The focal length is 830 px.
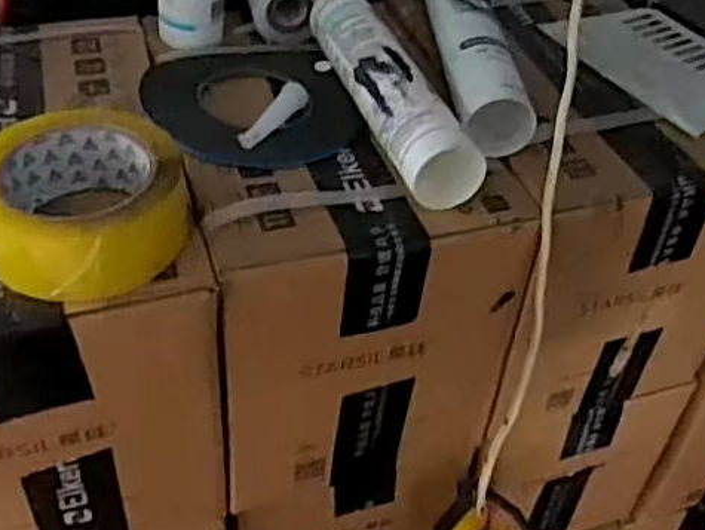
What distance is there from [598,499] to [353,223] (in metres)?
0.504

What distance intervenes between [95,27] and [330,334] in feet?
1.018

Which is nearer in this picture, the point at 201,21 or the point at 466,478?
the point at 201,21

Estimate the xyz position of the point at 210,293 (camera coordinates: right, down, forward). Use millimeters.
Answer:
(-78, 15, 463)

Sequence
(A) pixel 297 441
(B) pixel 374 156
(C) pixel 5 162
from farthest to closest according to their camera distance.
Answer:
(A) pixel 297 441
(B) pixel 374 156
(C) pixel 5 162

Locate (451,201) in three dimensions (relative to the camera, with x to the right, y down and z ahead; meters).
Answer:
(0.063, -0.040, 0.522)

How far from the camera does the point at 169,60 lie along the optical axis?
2.046 ft

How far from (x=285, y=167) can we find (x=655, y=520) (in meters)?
0.646

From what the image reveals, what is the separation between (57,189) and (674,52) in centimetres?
48.4

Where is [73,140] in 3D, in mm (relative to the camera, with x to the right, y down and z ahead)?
(-159, -72, 482)

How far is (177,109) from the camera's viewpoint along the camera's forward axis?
56.8 centimetres

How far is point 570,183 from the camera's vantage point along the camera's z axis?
0.527 metres

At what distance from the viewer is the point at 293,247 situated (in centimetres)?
48.6

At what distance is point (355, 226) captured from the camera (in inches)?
19.73

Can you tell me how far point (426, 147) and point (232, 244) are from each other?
0.420 feet

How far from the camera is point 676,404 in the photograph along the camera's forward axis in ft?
2.515

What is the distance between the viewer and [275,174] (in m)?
0.537

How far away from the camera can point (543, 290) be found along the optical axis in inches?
21.27

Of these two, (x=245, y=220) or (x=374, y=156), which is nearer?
(x=245, y=220)

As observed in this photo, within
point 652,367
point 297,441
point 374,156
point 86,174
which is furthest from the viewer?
point 652,367

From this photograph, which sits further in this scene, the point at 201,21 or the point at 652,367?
the point at 652,367

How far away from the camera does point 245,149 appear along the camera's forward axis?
1.777 ft

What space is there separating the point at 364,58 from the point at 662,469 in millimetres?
551
